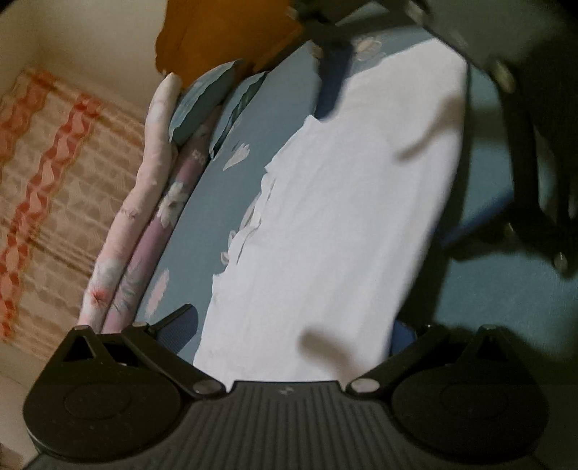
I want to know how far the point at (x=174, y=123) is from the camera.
~81.0 cm

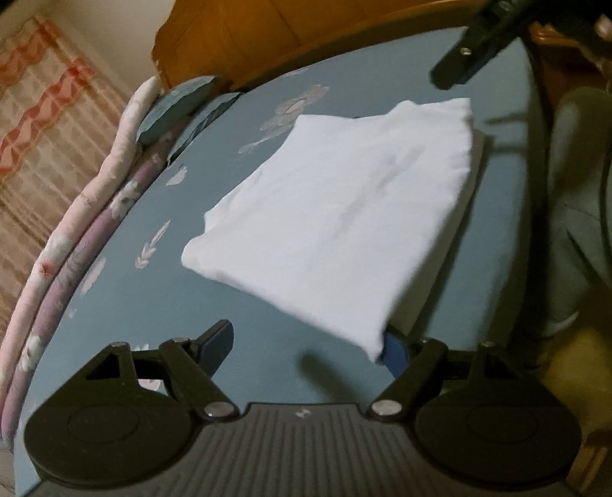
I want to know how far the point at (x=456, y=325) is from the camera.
~13.8 cm

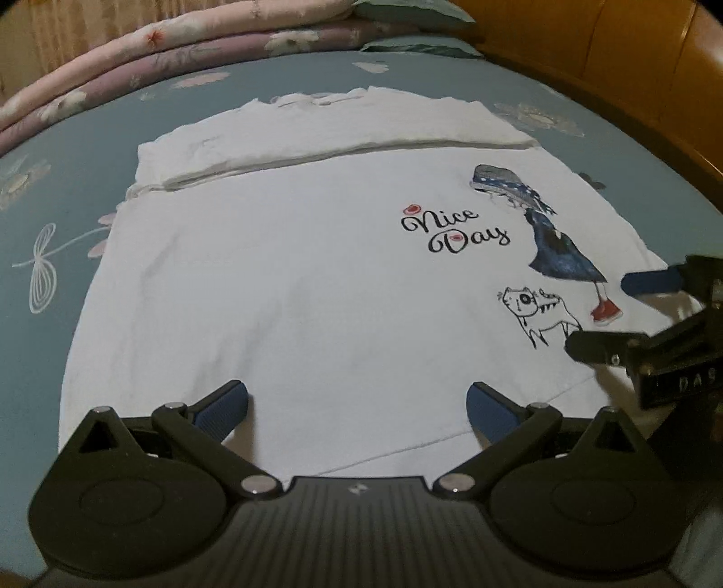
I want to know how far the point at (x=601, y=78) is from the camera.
~51.9 cm

